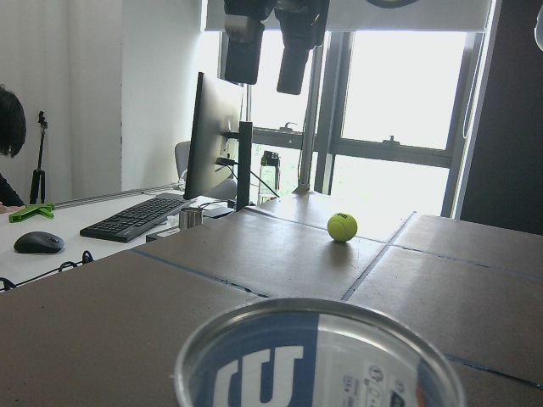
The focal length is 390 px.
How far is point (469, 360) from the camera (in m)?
0.48
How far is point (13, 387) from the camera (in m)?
0.37
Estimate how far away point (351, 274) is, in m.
0.72
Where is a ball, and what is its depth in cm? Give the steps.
Pixel: (342, 226)
Edge pixels: (327, 227), (356, 227)
Size in the image = 356 - 327 = 29 px
True size: about 6.5 cm
Distance from the camera = focal length * true size / size in the image = 390 * 6.5 / 29 = 87.4 cm
